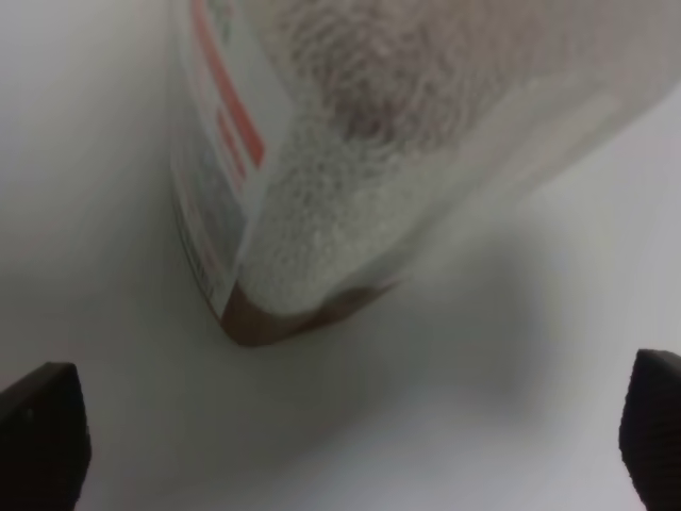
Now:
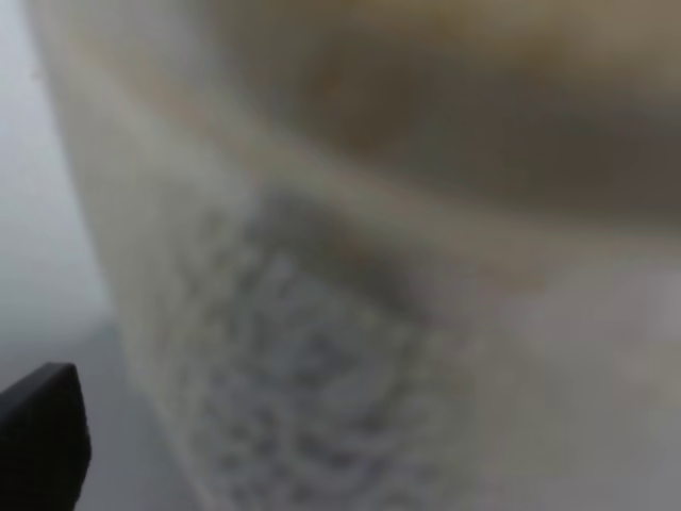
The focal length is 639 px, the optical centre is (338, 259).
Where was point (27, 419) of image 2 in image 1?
on the gripper
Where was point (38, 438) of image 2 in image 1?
on the gripper
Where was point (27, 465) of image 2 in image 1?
on the gripper
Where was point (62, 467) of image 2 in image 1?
on the gripper
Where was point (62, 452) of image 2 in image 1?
on the gripper
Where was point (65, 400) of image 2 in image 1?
on the gripper
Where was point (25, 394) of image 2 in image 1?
on the gripper
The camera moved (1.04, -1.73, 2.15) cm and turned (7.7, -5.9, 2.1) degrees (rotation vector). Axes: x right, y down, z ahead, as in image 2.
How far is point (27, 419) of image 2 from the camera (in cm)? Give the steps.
Same point in image 1: it moves with the camera, so can't triangulate
Depth ~ 9.7 cm
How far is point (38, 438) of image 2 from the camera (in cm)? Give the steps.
Same point in image 1: it moves with the camera, so can't triangulate
Depth ~ 10.1 cm
